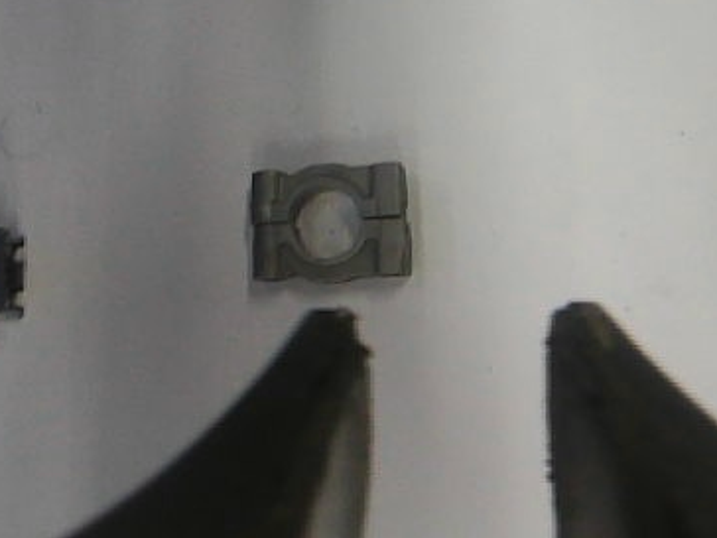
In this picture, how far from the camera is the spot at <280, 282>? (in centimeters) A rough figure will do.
Depth: 34 cm.

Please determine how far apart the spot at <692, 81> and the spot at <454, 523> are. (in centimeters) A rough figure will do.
That's roughly 16 cm.

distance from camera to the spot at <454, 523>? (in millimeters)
I'd estimate 315 mm.

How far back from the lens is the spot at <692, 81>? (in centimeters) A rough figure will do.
Depth: 32 cm.

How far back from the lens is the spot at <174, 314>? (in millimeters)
It's roughly 342 mm from the lens.

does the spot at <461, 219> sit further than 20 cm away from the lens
Yes.

